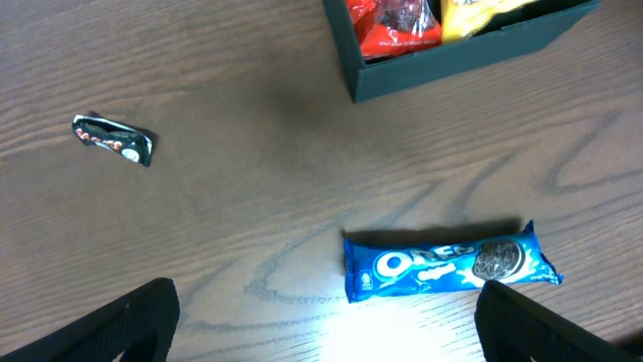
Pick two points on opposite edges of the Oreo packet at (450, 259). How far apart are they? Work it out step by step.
Real size ≈ 16.5 cm
Edge pixels: (347, 269), (541, 252)
Apparent size = √((541 − 347)² + (269 − 252)²) = 195 px
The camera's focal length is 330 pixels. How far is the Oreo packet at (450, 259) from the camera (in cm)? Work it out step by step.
Distance from the camera = focal length × real size / apparent size = 330 × 16.5 / 195 = 27.9 cm
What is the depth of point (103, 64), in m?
0.35
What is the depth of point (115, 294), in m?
0.32
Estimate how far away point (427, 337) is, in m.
0.31
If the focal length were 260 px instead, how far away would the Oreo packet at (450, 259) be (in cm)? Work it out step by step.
Distance from the camera = focal length × real size / apparent size = 260 × 16.5 / 195 = 22.0 cm
